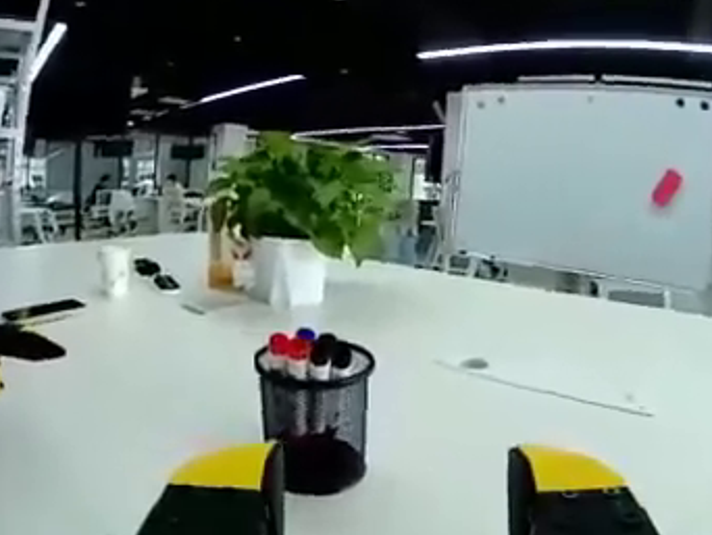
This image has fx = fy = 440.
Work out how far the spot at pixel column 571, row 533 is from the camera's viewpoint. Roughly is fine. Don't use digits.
Seven centimetres.
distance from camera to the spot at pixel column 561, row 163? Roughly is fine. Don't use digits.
One hundred twenty-three centimetres.
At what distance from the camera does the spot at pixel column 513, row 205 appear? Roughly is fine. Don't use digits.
One hundred thirty-five centimetres.
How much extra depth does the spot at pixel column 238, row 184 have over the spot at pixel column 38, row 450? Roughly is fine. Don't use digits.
Fifty-two centimetres.
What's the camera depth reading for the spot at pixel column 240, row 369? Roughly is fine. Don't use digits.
Fifty-three centimetres.
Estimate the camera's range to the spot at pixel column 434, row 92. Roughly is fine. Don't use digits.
Four hundred ninety-five centimetres.
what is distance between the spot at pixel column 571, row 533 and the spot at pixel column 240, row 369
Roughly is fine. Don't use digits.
Fifty centimetres.
